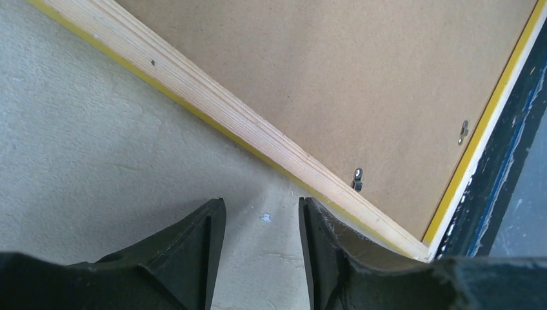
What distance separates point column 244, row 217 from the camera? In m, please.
Depth: 0.162 meters.
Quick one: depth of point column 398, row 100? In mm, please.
About 202 millimeters.
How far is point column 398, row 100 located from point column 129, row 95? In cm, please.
Just about 17.4 centimeters.
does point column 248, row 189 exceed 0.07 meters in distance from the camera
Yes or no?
yes
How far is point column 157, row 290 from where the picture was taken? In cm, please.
Roughly 6.4 centimeters from the viewpoint.
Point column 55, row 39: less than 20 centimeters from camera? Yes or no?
yes
